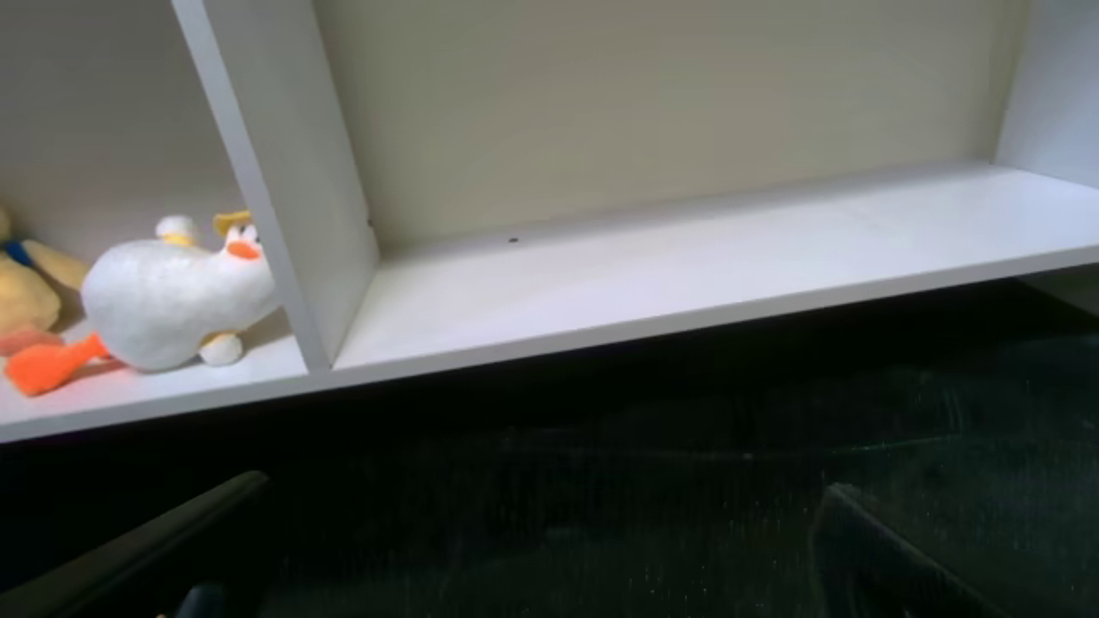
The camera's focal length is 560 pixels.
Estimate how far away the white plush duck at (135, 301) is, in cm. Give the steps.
Actual size: about 7.0 cm
Endpoints: (126, 244), (146, 370)
Size in pixels = sqrt((146 - 126)^2 + (370 - 244)^2) = 128 px
Distance from the camera = focal length * actual size / size in pixels = 560 * 7.0 / 128 = 30.6 cm
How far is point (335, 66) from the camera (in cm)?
38.5
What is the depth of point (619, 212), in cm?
45.8
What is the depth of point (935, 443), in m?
0.30
